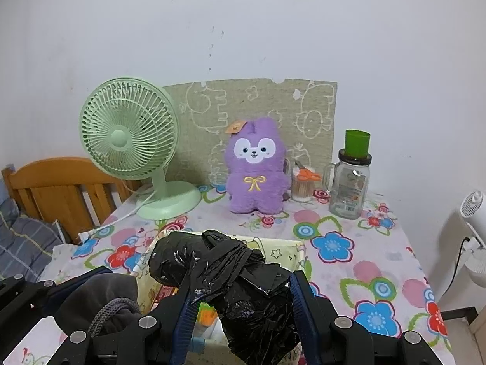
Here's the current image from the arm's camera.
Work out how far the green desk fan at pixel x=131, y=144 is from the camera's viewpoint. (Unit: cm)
The depth is 39.0 centimeters.
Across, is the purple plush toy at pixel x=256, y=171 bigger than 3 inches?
Yes
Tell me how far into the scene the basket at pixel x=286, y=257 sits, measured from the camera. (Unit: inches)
Roughly 11.9 inches.
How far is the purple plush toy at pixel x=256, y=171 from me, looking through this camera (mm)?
That's 496 millimeters.
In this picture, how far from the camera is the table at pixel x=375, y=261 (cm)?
I'd say 37.9 centimeters.
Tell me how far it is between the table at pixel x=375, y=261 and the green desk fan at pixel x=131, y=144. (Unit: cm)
About 49.2 centimeters, straight-line.
